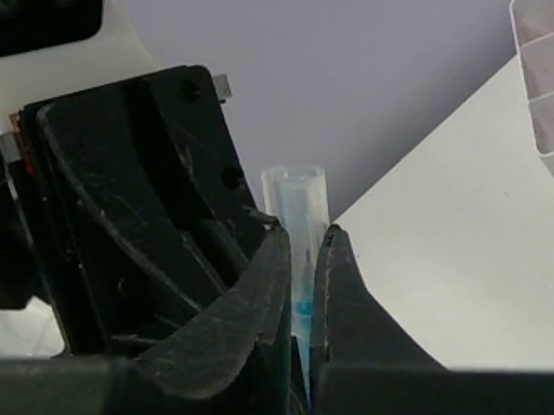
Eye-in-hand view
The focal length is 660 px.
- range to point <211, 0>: 27.1 inches
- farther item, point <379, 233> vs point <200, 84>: point <379, 233>
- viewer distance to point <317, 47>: 29.0 inches
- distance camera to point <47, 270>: 8.7 inches
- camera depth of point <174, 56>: 27.6 inches
